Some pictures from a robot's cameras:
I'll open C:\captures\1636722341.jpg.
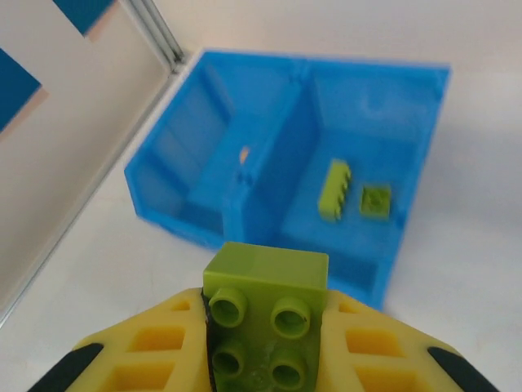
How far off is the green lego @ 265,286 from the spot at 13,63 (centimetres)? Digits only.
55.3
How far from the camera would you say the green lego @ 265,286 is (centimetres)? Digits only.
7.8
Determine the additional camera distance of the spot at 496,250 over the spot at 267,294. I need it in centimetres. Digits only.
24.7
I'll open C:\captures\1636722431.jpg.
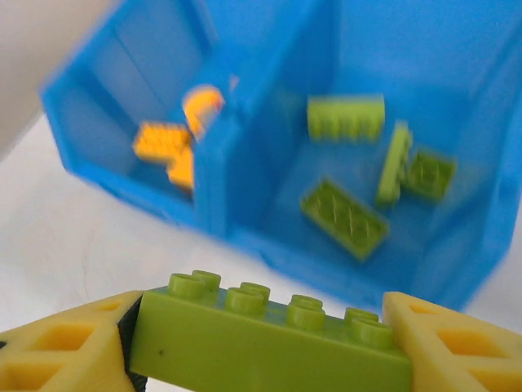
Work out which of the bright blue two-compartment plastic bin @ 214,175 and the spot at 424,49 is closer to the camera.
bright blue two-compartment plastic bin @ 214,175
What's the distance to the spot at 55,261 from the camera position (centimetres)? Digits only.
30.2
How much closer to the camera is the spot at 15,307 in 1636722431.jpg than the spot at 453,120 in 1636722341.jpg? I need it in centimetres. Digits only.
11.9
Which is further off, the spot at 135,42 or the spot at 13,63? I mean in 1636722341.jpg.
spot at 135,42
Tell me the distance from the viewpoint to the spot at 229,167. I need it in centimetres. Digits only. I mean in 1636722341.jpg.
47.1
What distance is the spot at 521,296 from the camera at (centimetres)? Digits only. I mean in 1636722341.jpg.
30.2
